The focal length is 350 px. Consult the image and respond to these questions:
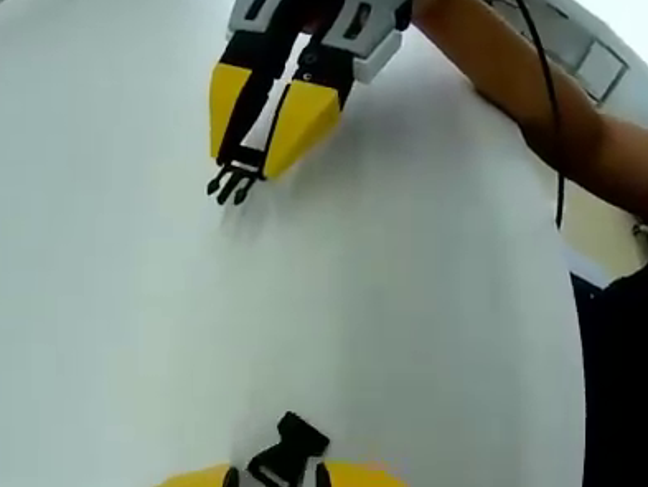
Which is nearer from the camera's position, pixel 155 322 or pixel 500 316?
pixel 155 322

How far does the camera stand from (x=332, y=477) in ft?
0.277

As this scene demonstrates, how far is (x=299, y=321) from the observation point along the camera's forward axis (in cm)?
14.6

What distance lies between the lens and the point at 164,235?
0.516 feet

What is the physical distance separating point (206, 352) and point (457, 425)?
115mm

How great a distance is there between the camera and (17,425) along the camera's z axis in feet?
0.310

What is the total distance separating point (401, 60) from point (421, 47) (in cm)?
5.9

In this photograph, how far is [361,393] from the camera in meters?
0.134

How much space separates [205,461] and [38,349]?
95 millimetres

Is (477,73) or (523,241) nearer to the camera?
(523,241)

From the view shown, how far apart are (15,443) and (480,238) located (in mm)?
264

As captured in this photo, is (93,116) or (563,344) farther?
(93,116)

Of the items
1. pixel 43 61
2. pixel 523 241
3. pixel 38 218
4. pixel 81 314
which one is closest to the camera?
pixel 81 314

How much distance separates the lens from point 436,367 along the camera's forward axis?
14.6 cm

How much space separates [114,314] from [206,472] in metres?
0.085

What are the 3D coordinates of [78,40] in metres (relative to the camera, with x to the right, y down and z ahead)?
(-0.253, -0.246, 0.271)

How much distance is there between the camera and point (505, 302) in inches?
6.75

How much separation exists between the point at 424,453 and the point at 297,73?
0.568ft

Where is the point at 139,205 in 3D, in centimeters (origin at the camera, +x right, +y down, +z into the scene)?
(-9.5, -2.3, 16.4)

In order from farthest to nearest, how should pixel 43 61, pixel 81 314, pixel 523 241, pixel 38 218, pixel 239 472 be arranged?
pixel 43 61 > pixel 523 241 > pixel 38 218 > pixel 81 314 > pixel 239 472

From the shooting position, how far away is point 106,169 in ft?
0.573

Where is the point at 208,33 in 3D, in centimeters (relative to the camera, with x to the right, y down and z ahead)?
(-9.7, -20.4, 27.6)

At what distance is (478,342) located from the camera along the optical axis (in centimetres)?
15.6
